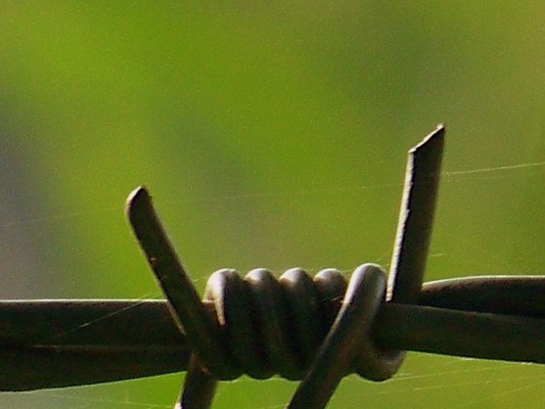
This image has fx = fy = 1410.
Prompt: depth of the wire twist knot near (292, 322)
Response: It's roughly 9.9 cm from the lens.

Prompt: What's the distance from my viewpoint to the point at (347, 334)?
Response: Its depth is about 9.5 cm.

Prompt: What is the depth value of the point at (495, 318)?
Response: Estimated at 10.1 cm.

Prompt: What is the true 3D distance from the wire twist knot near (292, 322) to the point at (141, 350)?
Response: ~1.2 cm

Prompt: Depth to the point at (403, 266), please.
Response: Estimated at 10.1 cm.

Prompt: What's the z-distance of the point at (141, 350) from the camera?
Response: The camera is 10.4 cm from the point at (141, 350).

